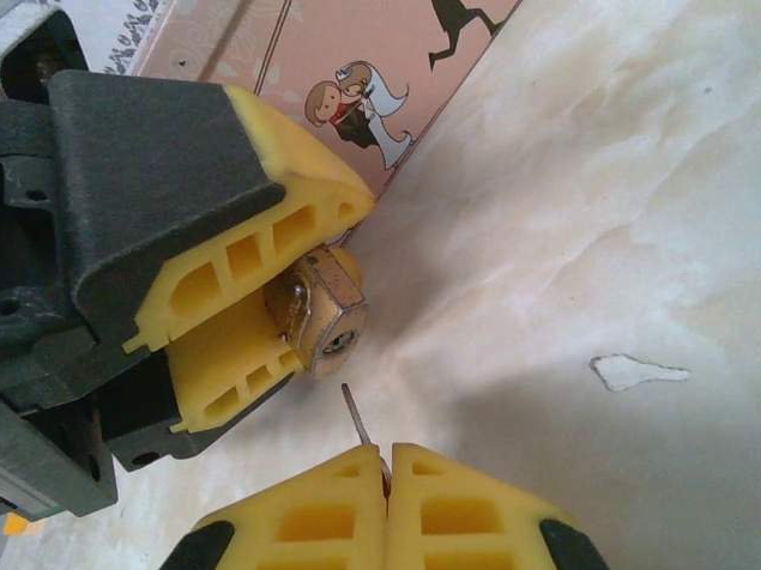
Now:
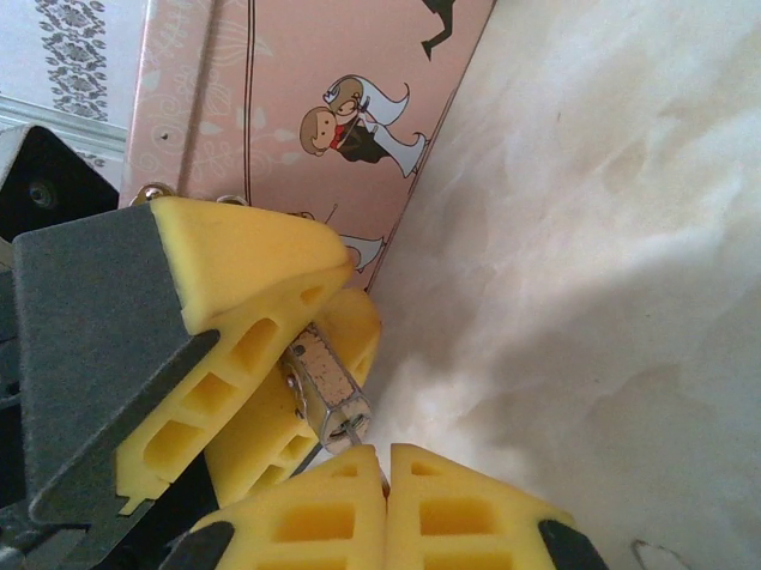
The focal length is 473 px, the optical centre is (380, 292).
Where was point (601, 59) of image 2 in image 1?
[570, 41]
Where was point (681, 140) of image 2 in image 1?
[631, 82]
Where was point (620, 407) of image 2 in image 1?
[580, 268]
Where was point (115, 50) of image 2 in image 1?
hidden
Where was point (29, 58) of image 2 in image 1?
out of view
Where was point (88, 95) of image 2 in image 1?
hidden
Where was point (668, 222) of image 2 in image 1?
[621, 134]
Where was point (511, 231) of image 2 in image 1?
[486, 168]
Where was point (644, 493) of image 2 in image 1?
[600, 323]
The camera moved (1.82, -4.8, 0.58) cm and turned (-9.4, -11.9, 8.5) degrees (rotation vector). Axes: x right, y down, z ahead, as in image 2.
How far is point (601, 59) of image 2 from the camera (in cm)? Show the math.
Same point in image 1: (570, 41)
Lens distortion: small
Without the rotation = (570, 41) rotated by (9.4, 11.9, -8.5) degrees = (672, -149)
Parallax in y = -149 - 59 = -208 px
Pixels from centre = -149 - 292 = -441 px
Depth = (focal length * move down - pixels from centre * move ahead) / parallax = (473 * (-4.8) - (-441) * 0.58) / (-208) = (-2270.4 - (-255.78)) / (-208) = -2014.62 / (-208) = 9.7 cm
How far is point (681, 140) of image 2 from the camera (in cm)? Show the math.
Same point in image 1: (631, 82)
Lens distortion: small
Without the rotation = (631, 82) rotated by (9.4, 11.9, -8.5) degrees = (762, -117)
Parallax in y = -117 - 140 = -257 px
Pixels from centre = -117 - 292 = -409 px
Depth = (focal length * move down - pixels from centre * move ahead) / parallax = (473 * (-4.8) - (-409) * 0.58) / (-257) = (-2270.4 - (-237.22)) / (-257) = -2033.18 / (-257) = 7.9 cm
